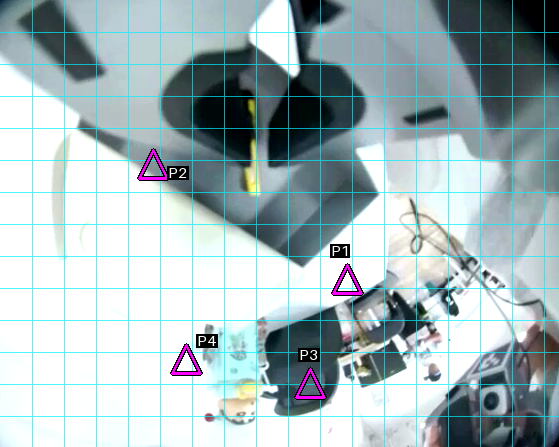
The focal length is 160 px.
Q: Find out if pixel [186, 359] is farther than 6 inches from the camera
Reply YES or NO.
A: YES
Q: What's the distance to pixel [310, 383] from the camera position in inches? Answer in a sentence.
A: Pixel [310, 383] has a depth from the camera of 12.0 inches.
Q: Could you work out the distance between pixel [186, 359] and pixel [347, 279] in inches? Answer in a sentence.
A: The distance from pixel [186, 359] to pixel [347, 279] is 20.6 inches.
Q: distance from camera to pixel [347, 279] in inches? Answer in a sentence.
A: The distance from the camera to pixel [347, 279] is 12.7 inches.
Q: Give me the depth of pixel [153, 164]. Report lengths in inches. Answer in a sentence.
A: From where the picture was taken, pixel [153, 164] is about 5.0 inches away.
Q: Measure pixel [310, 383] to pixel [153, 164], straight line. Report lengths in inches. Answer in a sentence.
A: Pixel [153, 164] lies at a distance from pixel [310, 383] of about 22.7 inches.
